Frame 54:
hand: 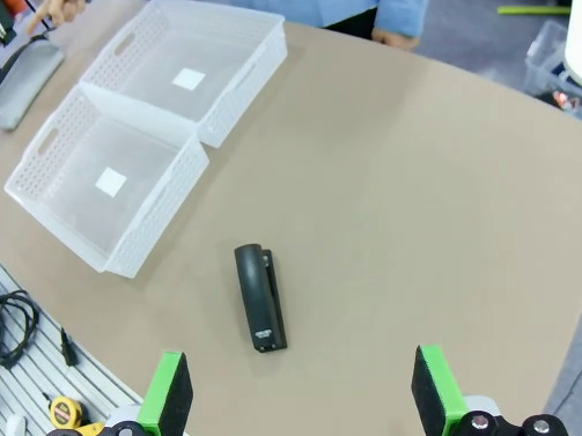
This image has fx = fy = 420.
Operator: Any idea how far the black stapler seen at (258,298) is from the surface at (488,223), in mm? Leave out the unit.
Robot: 278
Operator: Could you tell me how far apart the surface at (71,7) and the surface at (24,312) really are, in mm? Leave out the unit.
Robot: 597
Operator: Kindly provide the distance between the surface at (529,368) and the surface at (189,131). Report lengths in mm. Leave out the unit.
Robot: 498
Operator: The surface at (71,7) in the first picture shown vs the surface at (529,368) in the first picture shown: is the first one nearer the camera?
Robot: No
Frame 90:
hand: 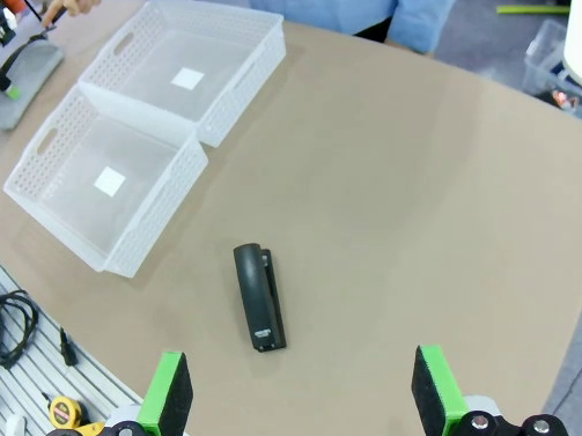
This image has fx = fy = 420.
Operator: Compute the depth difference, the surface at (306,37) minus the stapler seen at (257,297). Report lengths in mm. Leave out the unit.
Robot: 198
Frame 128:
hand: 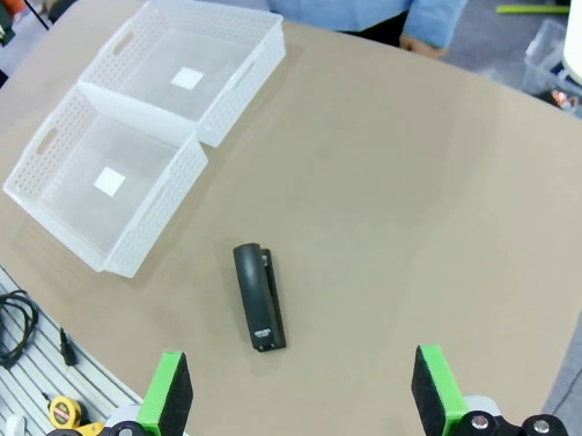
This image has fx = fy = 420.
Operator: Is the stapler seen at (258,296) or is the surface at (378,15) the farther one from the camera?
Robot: surface at (378,15)
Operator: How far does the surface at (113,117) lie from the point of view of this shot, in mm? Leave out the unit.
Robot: 641
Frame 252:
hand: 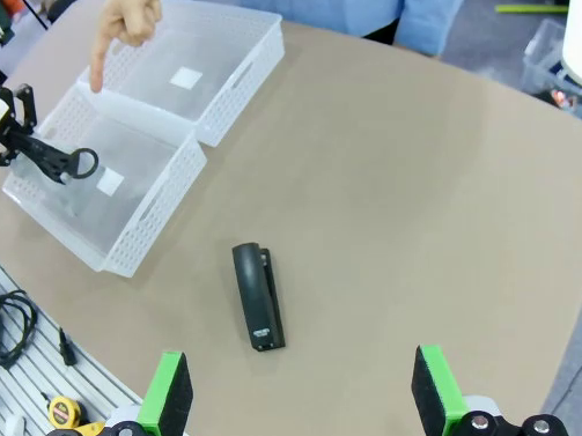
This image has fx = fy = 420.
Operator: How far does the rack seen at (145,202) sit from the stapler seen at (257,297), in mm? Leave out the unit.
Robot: 178
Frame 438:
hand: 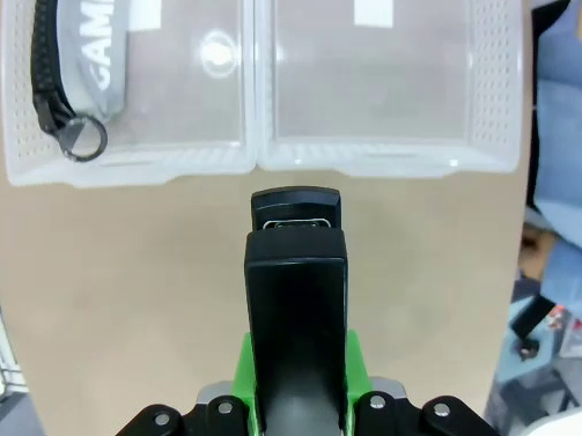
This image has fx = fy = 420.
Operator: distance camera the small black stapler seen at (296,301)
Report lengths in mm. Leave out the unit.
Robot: 105
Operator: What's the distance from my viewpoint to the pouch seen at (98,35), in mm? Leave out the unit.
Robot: 307
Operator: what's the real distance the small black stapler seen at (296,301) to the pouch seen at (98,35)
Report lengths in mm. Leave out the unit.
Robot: 315
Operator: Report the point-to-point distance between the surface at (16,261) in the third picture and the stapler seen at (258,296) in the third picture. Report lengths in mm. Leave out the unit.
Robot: 452
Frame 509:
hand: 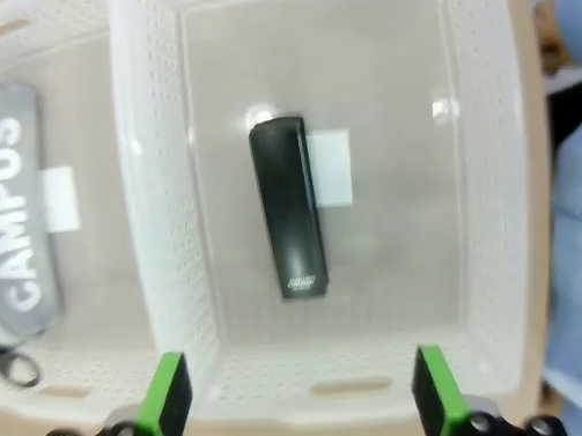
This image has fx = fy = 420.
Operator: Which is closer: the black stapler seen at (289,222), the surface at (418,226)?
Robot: black stapler seen at (289,222)
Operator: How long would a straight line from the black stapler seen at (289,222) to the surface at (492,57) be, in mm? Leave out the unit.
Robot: 154
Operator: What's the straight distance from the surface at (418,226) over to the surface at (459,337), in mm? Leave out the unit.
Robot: 91
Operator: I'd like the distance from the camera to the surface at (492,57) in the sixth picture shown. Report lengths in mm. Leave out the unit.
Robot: 209
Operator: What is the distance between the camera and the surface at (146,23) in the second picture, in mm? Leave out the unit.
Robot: 676
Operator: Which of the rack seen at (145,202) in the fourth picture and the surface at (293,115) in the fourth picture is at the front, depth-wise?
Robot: rack seen at (145,202) in the fourth picture
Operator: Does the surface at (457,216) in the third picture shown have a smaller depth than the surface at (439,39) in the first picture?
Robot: Yes
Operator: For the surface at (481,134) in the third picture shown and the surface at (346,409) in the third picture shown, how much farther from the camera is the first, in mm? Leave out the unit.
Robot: 91
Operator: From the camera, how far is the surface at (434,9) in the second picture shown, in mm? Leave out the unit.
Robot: 565
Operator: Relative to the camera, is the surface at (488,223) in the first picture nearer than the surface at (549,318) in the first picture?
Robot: No
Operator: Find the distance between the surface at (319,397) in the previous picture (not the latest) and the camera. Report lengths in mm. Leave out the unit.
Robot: 115
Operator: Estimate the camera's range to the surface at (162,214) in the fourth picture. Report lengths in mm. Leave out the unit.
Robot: 531
